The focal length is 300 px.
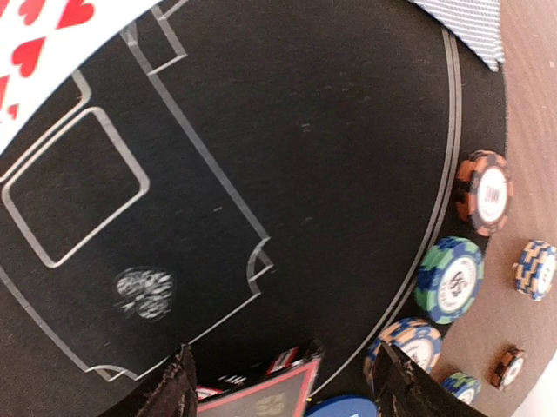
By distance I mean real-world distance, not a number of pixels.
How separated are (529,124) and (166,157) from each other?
212 millimetres

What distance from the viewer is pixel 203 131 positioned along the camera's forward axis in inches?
3.40

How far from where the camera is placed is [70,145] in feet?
0.243

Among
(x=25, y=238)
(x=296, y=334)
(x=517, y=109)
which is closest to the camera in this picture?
(x=25, y=238)

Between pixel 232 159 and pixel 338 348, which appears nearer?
pixel 232 159

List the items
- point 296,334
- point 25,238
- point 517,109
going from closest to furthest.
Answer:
point 25,238 < point 296,334 < point 517,109

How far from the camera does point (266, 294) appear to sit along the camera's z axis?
9.9 cm

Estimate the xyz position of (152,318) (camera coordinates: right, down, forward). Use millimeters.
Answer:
(-44, 38, 88)

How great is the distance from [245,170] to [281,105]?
24mm

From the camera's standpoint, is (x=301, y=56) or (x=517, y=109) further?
(x=517, y=109)

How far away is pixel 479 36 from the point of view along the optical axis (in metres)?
0.116

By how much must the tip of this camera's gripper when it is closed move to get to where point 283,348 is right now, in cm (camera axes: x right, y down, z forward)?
(-0.1, 0.0, 1.2)

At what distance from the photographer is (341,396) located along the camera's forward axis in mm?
116

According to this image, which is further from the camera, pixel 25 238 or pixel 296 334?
pixel 296 334

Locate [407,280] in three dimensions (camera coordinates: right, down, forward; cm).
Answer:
(5.4, 3.2, 11.8)

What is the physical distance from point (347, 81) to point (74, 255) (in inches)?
4.38

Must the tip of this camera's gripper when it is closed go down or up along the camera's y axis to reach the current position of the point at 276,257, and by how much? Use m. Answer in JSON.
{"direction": "up", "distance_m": 0.037}

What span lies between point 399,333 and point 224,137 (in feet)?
0.343

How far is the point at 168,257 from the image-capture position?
8.8cm

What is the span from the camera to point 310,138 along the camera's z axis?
9.7cm

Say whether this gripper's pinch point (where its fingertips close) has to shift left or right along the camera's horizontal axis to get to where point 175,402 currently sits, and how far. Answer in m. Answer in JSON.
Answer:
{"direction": "left", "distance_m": 0.035}

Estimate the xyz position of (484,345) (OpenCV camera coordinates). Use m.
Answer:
(0.139, 0.096, 0.155)

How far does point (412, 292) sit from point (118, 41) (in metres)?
0.150

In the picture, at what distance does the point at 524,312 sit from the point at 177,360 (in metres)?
0.247

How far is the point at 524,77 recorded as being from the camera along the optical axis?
13.9 cm

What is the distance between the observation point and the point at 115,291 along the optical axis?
8.3 centimetres

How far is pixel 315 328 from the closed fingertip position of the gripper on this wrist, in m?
0.019
